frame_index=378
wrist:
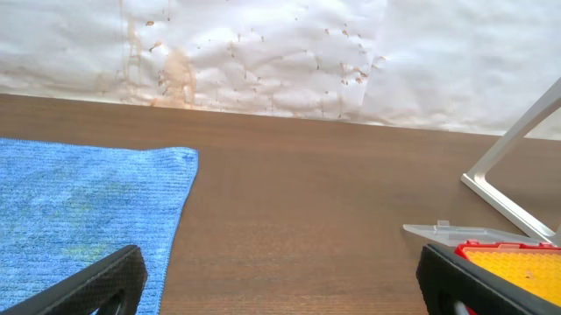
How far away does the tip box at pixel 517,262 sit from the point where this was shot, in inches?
10.1 inches.
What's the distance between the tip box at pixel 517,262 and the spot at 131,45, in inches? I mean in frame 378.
25.2 inches.
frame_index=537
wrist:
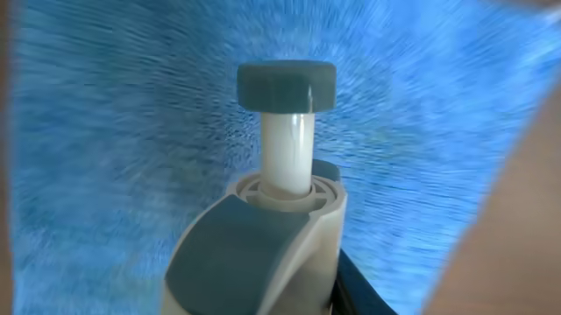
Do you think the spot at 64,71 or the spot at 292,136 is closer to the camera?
The spot at 292,136.
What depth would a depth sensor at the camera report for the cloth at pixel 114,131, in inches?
6.3 inches.
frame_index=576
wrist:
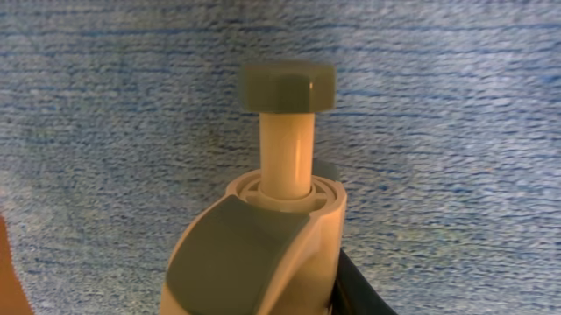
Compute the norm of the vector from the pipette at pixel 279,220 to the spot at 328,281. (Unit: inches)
0.7 inches.
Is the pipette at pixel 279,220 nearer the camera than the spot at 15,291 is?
Yes.
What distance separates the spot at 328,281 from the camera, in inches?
2.7 inches.
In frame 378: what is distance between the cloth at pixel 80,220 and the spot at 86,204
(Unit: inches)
1.0 inches.
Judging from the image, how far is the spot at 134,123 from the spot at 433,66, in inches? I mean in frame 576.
4.6 inches.
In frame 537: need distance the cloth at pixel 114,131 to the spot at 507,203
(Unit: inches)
10.9 inches.
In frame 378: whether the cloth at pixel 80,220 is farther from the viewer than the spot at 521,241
No.
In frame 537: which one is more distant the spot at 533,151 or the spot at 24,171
The spot at 533,151.
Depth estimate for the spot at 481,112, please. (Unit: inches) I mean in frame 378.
26.0 inches.
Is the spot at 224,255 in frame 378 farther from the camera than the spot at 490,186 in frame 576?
Yes.
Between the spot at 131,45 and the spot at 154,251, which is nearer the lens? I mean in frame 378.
The spot at 154,251.
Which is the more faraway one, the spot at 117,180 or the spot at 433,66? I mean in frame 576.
The spot at 117,180.
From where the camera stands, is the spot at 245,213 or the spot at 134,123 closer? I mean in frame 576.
The spot at 245,213.
